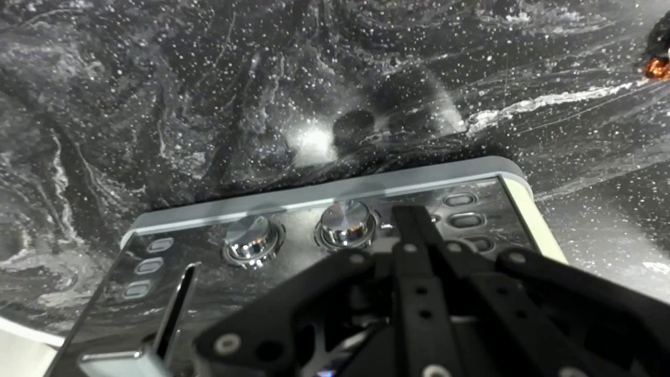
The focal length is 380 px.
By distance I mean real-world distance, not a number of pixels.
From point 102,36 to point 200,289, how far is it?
0.490ft

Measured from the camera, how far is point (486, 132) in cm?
24.0

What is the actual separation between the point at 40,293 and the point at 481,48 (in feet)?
1.326

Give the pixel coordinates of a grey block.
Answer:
(383, 245)

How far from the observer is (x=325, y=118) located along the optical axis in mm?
237

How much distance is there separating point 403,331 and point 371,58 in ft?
0.556

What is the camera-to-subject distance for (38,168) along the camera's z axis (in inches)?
10.38

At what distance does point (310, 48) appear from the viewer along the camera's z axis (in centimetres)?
21.3

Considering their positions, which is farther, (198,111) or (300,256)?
(198,111)

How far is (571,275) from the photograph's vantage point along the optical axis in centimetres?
11.1

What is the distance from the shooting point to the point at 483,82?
0.221 meters

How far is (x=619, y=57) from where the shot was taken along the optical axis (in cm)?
21.1

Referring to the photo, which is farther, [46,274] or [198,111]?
[46,274]

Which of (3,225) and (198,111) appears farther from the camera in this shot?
(3,225)

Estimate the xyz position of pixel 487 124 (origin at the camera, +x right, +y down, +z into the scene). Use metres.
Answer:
(0.092, -0.040, 0.236)

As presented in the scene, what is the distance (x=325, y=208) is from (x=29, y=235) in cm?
24.3

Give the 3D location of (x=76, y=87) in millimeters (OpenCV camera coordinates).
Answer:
(-156, -62, 229)

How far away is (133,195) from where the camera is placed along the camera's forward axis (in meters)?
0.275
